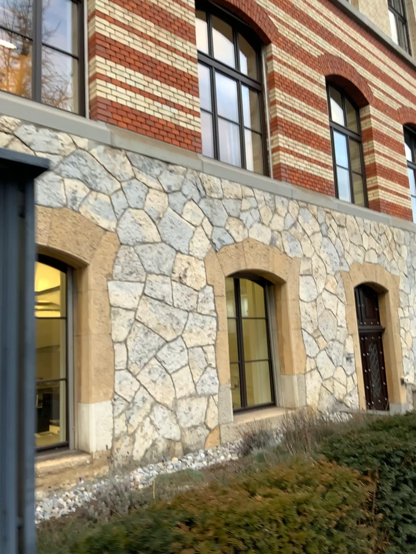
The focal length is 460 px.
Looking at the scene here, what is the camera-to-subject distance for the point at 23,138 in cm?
436

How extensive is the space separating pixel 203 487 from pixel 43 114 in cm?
404

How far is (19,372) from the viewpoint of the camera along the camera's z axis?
131 centimetres

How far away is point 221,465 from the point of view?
2.83m

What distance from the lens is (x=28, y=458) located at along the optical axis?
4.30 feet

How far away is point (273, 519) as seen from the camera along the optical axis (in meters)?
1.57

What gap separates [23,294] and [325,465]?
1.51 metres

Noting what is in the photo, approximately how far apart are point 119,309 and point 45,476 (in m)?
1.68

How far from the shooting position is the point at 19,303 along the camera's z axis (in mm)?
1332

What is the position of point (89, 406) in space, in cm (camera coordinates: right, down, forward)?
(-118, 135, 459)

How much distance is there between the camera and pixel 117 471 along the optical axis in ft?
14.7

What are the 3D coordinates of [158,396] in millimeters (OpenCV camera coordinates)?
(-525, 1345, 4957)

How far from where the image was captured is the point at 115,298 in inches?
189

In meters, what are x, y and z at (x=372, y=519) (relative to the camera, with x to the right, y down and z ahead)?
(0.71, 1.07, 1.98)

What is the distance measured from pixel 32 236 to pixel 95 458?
11.9 ft

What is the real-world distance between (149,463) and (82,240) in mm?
2334

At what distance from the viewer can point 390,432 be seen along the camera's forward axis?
95.3 inches
